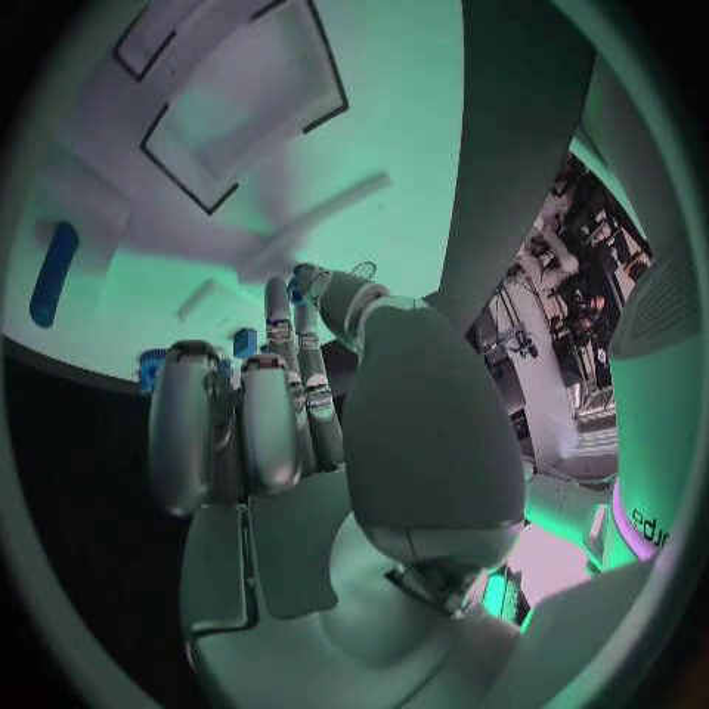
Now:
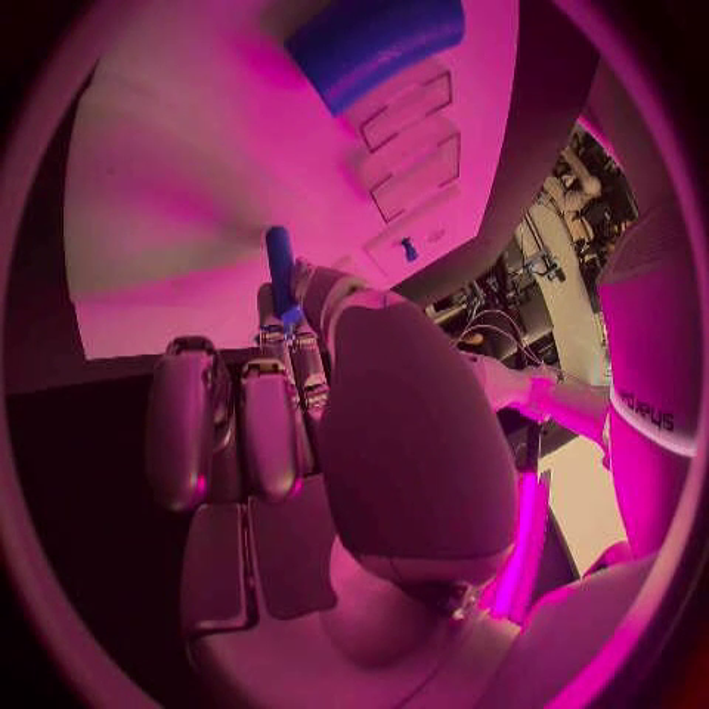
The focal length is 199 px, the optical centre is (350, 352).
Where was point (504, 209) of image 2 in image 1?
[477, 254]
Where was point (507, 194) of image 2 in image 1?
[481, 227]
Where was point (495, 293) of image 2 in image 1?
hidden
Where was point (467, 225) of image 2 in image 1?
[421, 268]
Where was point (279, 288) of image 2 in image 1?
moved
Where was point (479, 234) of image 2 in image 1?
[444, 290]
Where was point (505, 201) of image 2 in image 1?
[479, 241]
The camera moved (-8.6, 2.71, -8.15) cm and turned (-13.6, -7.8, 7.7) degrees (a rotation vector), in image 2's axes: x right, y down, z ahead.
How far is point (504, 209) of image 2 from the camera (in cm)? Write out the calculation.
Match in image 1: (477, 254)
Lens distortion: too large to triangulate
Depth by eye ≈ 22.7 cm
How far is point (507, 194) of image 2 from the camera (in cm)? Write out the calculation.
Match in image 1: (481, 227)
Lens distortion: too large to triangulate
Depth by eye ≈ 19.2 cm
